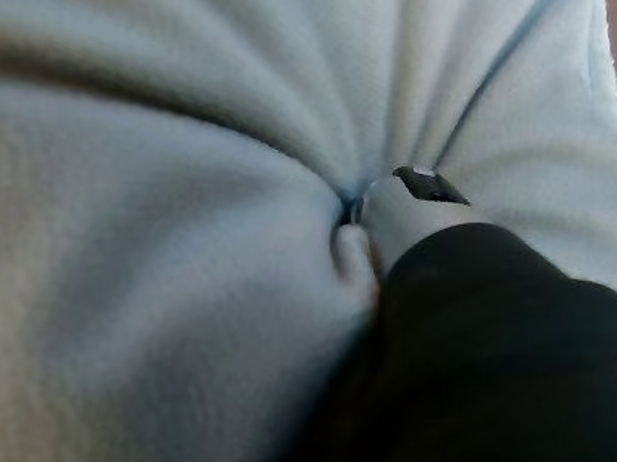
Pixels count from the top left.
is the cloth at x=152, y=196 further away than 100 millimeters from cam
No
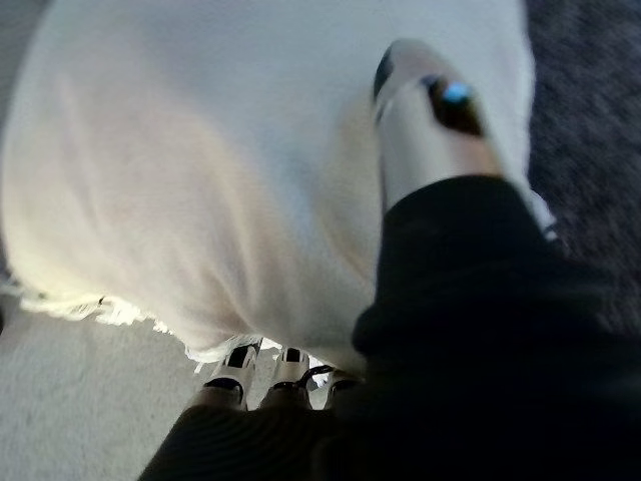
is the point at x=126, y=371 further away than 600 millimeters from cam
No
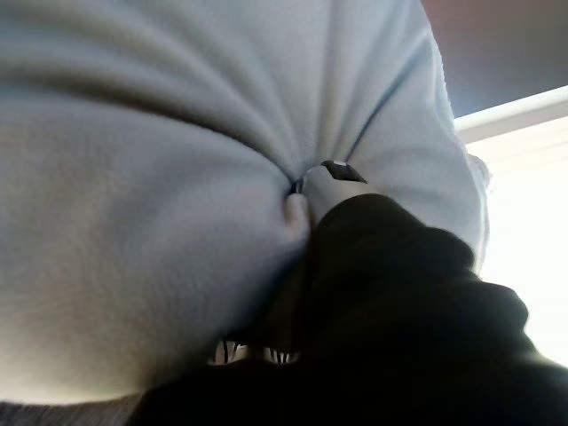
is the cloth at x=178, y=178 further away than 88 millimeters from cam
No
